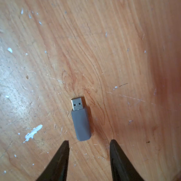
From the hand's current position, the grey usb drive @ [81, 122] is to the left.
